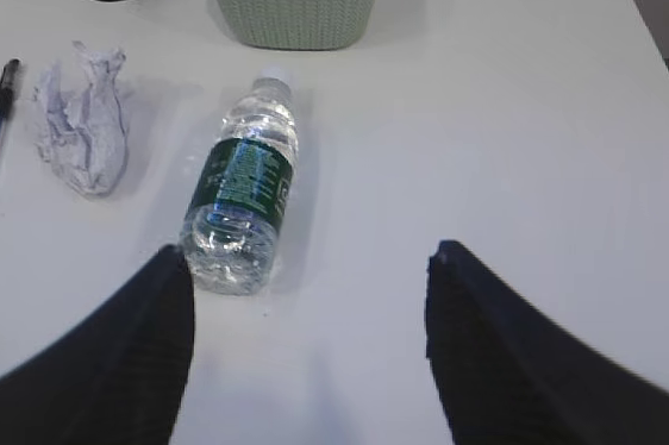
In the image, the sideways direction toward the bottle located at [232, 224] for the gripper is left.
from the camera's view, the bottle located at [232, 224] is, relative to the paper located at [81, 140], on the right.
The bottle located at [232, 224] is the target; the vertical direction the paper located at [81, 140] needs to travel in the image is down.
